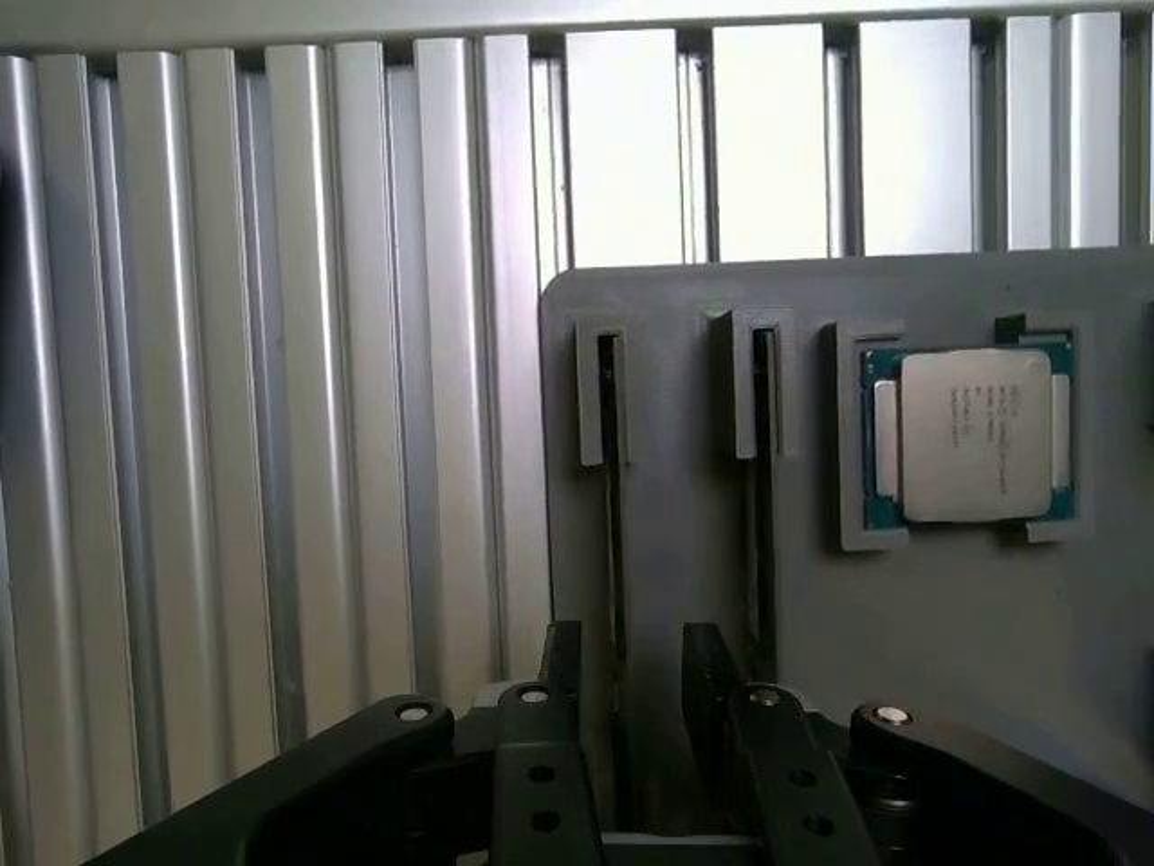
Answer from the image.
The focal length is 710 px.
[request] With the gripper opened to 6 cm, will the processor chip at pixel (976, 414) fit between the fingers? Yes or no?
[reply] Yes.
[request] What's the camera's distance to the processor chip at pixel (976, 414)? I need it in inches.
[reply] It's roughly 6.8 in from the lens.
